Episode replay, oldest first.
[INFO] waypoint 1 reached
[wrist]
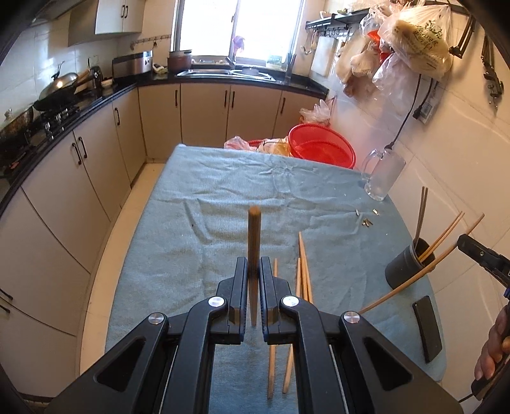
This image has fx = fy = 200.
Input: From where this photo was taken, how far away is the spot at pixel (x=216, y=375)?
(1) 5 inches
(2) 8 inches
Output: (2)
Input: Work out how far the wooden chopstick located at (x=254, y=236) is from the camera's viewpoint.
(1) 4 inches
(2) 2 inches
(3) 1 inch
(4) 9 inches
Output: (1)
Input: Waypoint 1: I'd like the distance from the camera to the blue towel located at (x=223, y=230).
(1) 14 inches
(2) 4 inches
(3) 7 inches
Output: (1)
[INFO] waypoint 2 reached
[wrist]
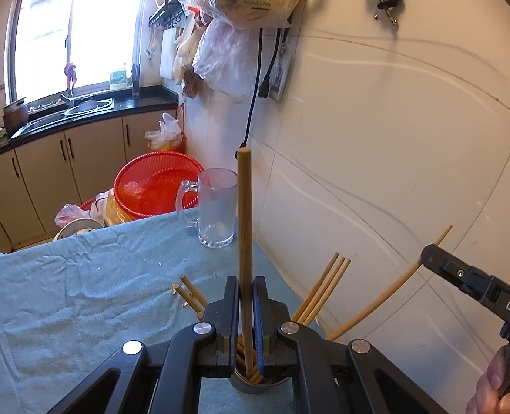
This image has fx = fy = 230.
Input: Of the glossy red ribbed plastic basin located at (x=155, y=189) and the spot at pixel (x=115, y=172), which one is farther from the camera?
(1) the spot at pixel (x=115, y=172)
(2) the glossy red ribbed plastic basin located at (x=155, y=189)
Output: (1)
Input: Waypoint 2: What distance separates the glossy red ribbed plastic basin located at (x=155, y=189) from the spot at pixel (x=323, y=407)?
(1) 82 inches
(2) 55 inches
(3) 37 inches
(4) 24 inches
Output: (3)
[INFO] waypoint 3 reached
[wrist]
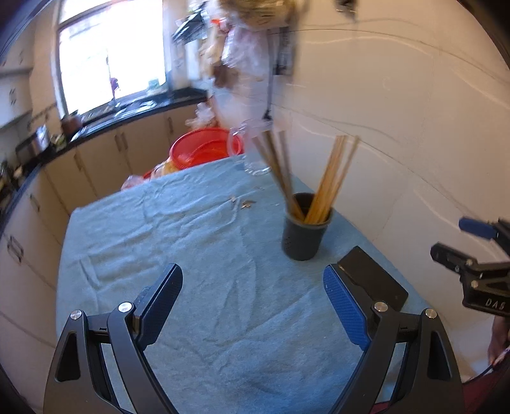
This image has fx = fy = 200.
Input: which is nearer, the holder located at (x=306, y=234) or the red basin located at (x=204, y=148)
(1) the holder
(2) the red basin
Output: (1)
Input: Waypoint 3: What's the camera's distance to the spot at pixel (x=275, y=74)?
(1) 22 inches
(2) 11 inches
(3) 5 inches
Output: (1)
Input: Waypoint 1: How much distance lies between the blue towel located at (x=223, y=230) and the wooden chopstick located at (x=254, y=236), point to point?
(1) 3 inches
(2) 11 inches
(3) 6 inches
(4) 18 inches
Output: (2)
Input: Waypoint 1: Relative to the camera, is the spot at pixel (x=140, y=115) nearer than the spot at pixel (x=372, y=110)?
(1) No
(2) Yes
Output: (1)
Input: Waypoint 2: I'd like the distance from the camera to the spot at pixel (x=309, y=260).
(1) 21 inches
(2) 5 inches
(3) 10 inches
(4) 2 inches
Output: (1)
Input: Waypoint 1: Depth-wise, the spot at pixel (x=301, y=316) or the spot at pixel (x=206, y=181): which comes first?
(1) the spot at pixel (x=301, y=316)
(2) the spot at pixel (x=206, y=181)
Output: (1)
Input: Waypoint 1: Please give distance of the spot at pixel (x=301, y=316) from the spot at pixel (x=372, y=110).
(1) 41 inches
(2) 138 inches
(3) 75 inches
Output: (1)
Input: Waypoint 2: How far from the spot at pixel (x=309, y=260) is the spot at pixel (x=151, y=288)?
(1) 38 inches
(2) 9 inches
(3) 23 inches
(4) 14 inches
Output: (4)
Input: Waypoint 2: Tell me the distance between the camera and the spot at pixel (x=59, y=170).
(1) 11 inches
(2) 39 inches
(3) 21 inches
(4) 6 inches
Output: (2)
